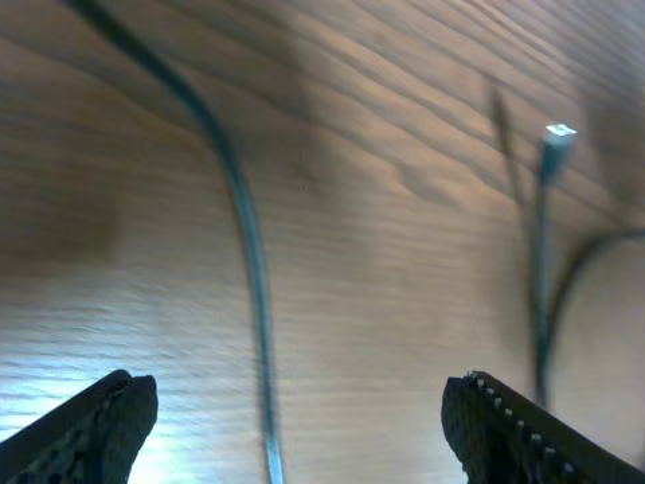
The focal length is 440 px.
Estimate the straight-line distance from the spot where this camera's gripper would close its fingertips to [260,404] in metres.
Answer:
0.070

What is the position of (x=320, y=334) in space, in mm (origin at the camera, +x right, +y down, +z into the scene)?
(-1, 36, 169)

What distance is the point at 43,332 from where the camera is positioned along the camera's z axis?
0.394ft

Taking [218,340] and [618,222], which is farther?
[618,222]

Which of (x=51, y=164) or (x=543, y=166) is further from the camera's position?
(x=543, y=166)

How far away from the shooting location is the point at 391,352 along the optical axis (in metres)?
0.188

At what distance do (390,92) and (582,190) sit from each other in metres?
0.143

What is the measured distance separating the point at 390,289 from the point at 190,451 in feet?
0.320

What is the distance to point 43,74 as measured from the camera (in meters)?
0.115

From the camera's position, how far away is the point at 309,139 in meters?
0.159

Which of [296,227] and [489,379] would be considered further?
[296,227]

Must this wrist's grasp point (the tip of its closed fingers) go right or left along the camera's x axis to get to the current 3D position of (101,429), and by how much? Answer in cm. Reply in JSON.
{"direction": "left", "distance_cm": 3.5}

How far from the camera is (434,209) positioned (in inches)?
7.63

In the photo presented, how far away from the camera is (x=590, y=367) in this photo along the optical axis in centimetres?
27.2

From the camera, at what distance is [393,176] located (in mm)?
180

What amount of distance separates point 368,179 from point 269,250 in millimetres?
50

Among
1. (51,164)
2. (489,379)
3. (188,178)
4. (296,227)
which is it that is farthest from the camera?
(296,227)

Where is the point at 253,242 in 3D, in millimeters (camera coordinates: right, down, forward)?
(-24, 0, 151)

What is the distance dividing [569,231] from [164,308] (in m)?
0.219

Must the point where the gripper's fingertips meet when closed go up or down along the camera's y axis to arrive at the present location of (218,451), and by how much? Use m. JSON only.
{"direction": "down", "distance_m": 0.040}

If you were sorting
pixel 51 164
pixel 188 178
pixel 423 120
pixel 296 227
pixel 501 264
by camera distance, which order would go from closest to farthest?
pixel 51 164 < pixel 188 178 < pixel 296 227 < pixel 423 120 < pixel 501 264

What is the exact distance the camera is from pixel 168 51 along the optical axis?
0.131 meters

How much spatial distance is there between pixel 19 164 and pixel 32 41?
0.110ft

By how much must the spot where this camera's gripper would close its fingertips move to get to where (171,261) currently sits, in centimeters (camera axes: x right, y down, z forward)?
(-4.3, -2.8, 4.2)

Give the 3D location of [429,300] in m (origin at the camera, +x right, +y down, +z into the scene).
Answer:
(0.047, 0.026, 0.197)

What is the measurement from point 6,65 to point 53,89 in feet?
0.039

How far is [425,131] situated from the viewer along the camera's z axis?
18.7 cm
